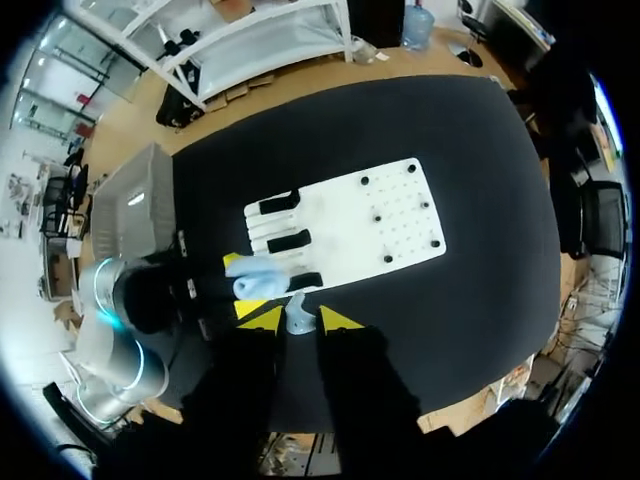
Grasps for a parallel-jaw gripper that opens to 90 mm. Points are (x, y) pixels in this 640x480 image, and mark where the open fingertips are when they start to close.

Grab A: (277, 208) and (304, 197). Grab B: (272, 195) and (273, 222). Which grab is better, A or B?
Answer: B

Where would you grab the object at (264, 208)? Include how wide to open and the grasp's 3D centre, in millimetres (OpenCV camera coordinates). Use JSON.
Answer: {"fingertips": [[281, 193], [286, 218]], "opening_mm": 41, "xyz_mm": [-37, -43, 323]}

